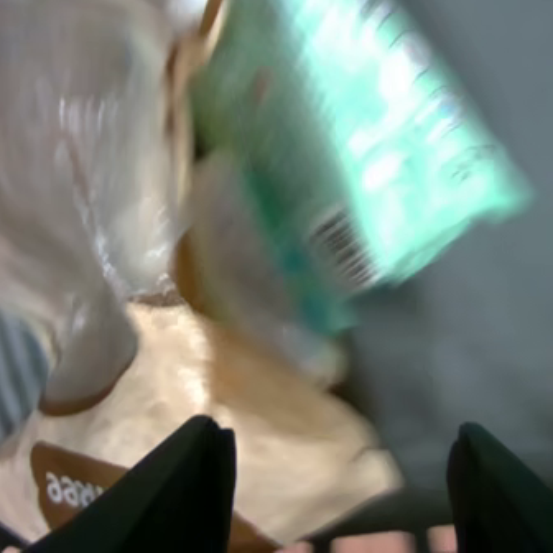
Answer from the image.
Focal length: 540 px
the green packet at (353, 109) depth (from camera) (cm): 16
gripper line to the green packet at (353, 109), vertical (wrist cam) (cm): up by 4
